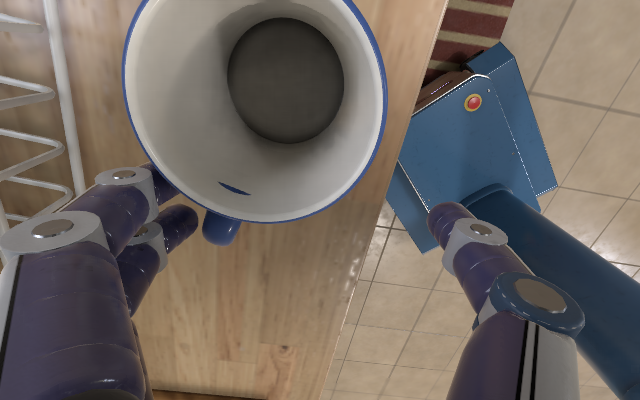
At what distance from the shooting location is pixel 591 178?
3.915 feet

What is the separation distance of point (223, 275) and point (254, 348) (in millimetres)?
98

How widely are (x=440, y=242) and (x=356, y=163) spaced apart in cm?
5.3

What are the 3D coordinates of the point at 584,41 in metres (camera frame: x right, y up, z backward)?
(0.904, 0.541, -0.959)

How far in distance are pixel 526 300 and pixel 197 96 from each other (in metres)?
0.140

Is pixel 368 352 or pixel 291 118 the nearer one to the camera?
pixel 291 118

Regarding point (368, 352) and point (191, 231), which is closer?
point (191, 231)

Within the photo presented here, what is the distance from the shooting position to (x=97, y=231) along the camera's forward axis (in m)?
0.067

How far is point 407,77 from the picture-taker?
0.169 m

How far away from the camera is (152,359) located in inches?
11.43

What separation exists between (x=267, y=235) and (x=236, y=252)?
0.031 metres

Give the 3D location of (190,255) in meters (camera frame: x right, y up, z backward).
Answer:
(-0.106, -0.045, -0.229)

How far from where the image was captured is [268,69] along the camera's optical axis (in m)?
0.160

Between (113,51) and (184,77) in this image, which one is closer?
(184,77)

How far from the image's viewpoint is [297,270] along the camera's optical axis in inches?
9.35

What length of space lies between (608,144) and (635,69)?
0.902 feet

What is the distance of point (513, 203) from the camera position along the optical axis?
31.60 inches

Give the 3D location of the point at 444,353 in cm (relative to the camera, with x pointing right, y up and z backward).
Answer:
(76.5, -94.3, -172.4)

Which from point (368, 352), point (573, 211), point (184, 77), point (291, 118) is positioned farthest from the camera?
point (368, 352)

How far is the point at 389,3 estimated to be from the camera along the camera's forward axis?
0.152 metres

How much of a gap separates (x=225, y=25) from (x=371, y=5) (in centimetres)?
8.2

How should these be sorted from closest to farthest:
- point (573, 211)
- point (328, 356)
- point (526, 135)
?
point (328, 356) → point (526, 135) → point (573, 211)

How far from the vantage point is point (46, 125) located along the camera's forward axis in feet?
0.592
